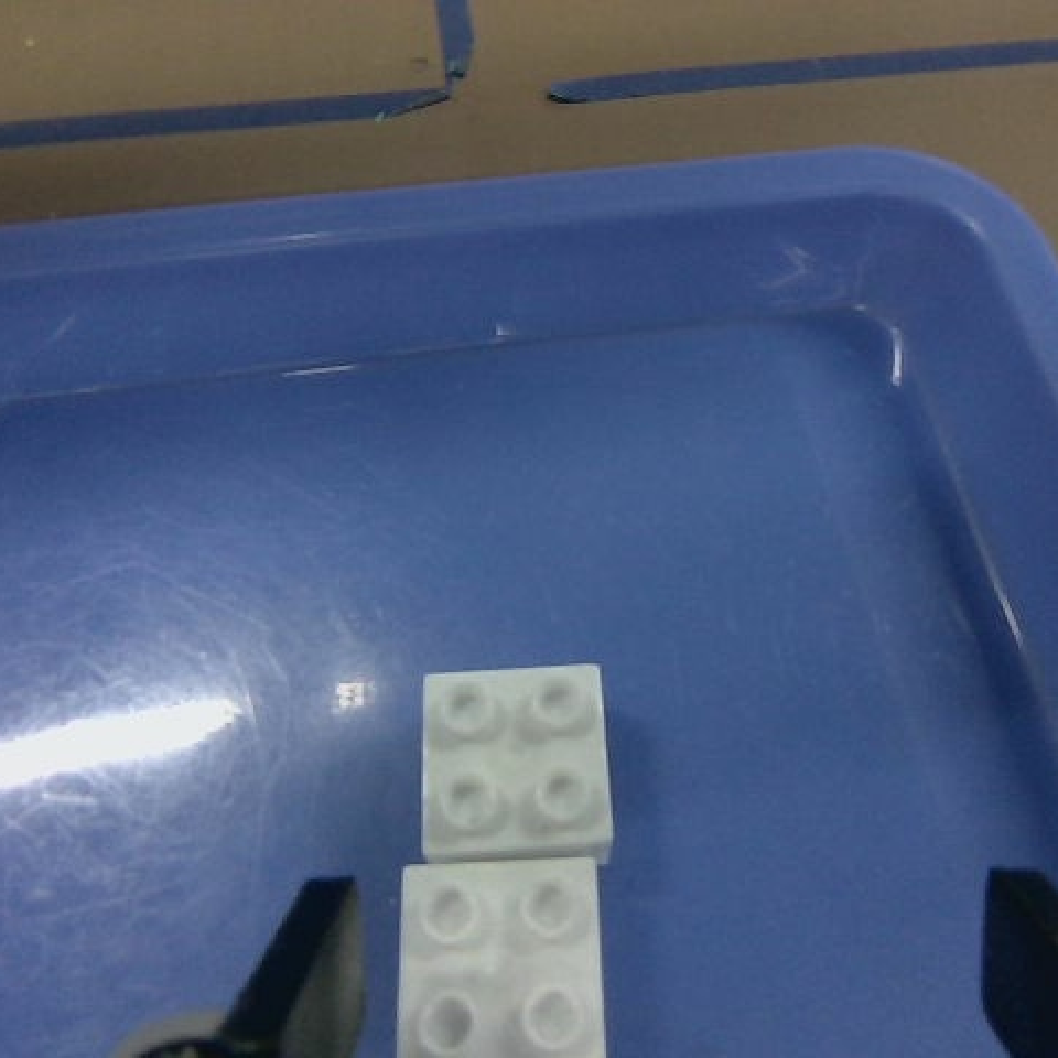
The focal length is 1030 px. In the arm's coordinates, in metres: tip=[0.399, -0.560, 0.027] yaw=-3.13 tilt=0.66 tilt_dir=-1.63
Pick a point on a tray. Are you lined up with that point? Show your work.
Tray: pixel (759, 435)
Where the gripper would land if it went straight down: (649, 931)
Gap right in the picture ≈ 0.029 m
Gap up in the picture ≈ 0.106 m
Picture right, in the arm's axes = (cos(yaw), sin(yaw)) = (cos(-3.13), sin(-3.13)) = (-1.000, -0.012)
Picture up, in the arm's axes = (-sin(yaw), cos(yaw)) = (0.012, -1.000)
Move = gap right · picture right + gap up · picture up = 0.029 · (-1.000, -0.012) + 0.106 · (0.012, -1.000) = (-0.028, -0.106) m
New position = tip + move = (0.399, -0.560) + (-0.028, -0.106) = (0.371, -0.666) m
Distance to move = √((-0.028)² + (-0.106)²) = 0.110 m
Lined up (within 0.02 m)? 0.110 ≥ 0.02, so no
